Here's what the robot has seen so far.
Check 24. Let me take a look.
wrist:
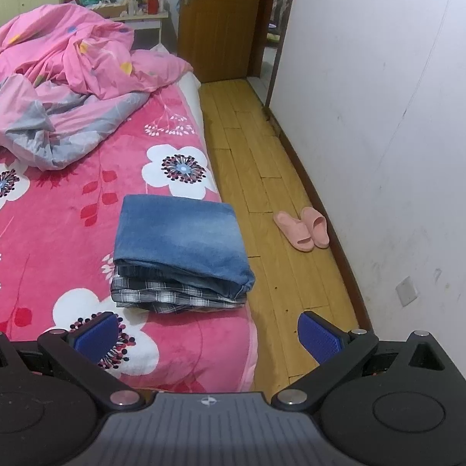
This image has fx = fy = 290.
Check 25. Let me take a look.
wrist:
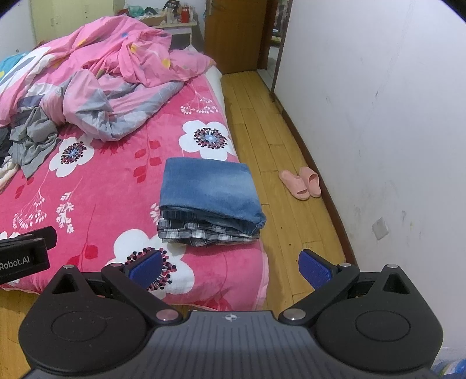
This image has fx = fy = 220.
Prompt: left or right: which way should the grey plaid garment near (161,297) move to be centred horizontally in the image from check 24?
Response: right

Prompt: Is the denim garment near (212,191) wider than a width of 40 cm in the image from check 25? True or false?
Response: False

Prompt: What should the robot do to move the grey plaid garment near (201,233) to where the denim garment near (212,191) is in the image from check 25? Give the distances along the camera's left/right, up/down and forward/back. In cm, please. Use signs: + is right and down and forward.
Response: [2.4, -9.7, 3.1]

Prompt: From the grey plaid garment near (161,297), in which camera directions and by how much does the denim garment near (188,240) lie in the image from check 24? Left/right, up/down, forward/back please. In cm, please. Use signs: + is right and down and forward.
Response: [4.6, -9.9, 3.6]

